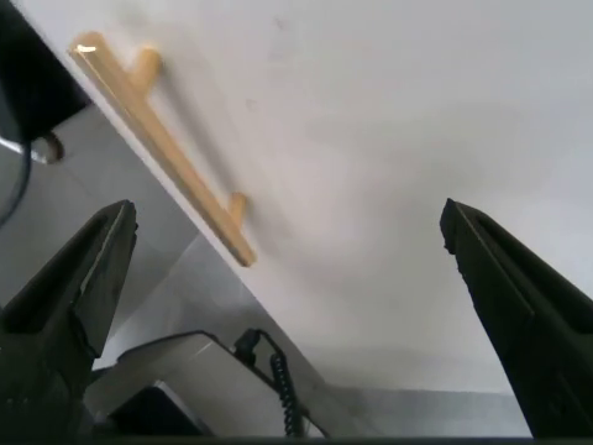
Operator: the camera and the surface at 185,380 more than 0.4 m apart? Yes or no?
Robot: Yes.
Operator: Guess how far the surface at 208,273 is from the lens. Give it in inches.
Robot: Roughly 38.1 in from the viewpoint.
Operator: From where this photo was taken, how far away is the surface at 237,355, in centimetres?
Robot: It's about 65.7 cm away.
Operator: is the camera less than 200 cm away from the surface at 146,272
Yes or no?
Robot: Yes.
